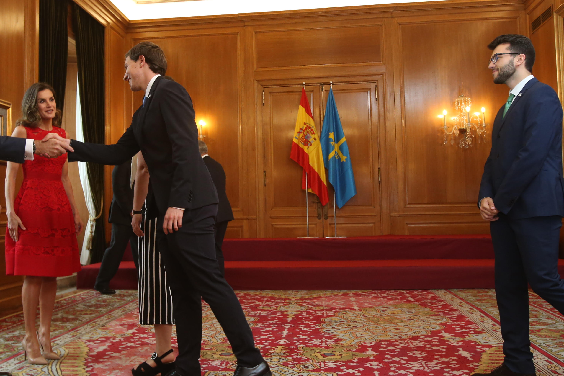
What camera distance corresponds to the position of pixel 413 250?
6916 mm

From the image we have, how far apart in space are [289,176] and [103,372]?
18.2 feet

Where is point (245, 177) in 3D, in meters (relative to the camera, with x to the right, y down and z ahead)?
(-0.55, -0.16, 8.21)

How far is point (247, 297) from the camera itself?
5558 millimetres

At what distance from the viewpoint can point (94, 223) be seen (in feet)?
23.8

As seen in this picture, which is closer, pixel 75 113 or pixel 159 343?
pixel 159 343

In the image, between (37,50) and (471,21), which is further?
(471,21)

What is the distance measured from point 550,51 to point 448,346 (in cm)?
519

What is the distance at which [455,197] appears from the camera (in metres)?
7.98

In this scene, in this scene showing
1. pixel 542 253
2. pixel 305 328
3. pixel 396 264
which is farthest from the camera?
pixel 396 264

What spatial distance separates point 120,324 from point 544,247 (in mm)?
3042

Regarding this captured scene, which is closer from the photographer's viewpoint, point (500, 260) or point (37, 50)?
point (500, 260)

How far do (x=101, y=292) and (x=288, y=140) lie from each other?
11.9 ft

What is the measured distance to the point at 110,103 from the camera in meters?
7.81

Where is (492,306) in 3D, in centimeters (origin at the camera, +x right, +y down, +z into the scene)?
(180, 101, 485)

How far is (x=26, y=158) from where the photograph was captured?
2535 millimetres

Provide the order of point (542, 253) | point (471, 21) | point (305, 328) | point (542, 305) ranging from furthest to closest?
point (471, 21) → point (542, 305) → point (305, 328) → point (542, 253)

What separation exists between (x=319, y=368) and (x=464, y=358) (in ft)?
2.77

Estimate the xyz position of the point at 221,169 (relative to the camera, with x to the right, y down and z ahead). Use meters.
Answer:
(-0.55, -0.16, 4.92)

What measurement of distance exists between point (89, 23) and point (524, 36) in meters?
6.15

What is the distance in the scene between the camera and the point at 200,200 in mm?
2401

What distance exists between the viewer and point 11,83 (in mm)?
5052

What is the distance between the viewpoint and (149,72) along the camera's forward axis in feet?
8.49
